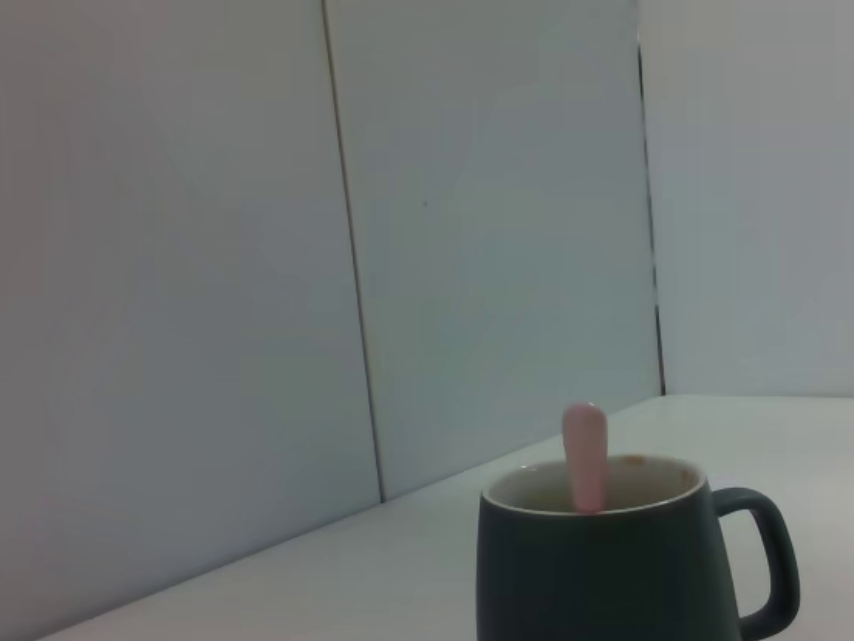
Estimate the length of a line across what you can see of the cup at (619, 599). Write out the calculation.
Real size ~ 12.1 cm
Edges: (477, 599), (797, 599)
Apparent size = 797 - 477 = 320 px
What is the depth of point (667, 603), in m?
0.30
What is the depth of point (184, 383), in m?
0.54
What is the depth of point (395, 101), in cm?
65.2
